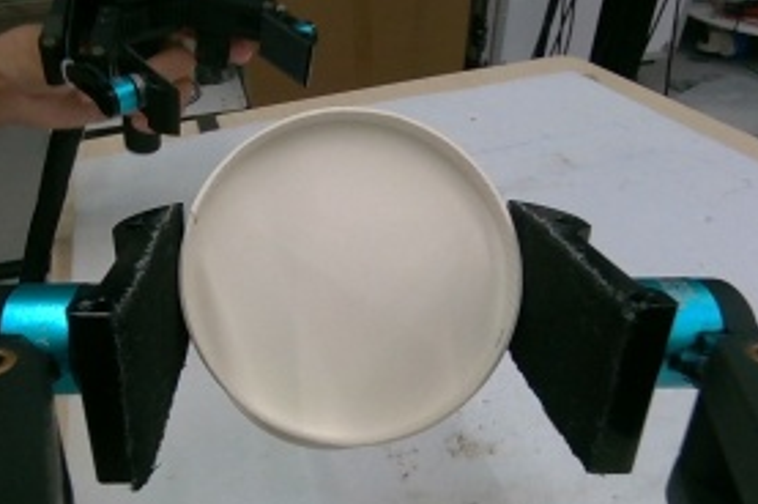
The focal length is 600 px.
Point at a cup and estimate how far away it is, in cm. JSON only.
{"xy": [348, 275], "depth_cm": 9.6}
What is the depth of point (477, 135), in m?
0.518
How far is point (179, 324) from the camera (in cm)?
9.9
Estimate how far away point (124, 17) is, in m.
0.296
